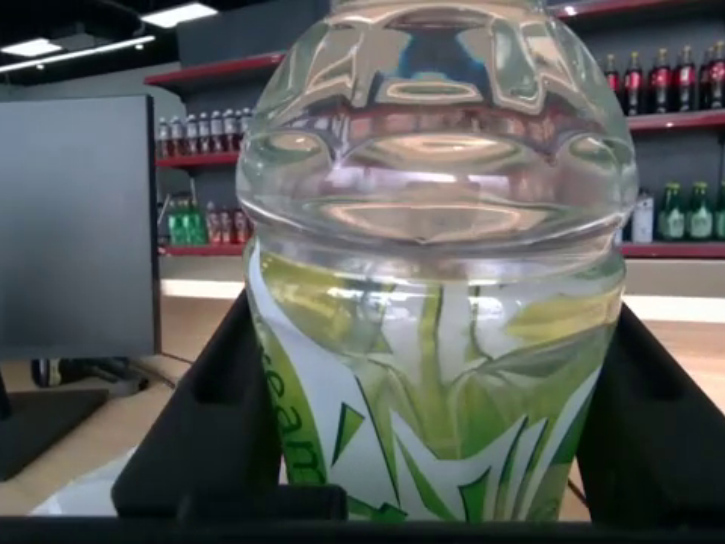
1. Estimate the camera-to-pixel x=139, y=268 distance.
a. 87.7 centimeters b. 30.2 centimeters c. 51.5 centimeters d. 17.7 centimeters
c
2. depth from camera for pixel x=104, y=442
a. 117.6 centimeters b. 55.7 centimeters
b
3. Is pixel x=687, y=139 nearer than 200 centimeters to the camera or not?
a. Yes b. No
a
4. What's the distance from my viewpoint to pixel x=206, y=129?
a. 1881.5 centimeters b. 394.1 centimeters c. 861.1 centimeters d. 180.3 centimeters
d
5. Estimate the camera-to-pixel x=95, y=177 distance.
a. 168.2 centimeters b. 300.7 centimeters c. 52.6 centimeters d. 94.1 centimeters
c
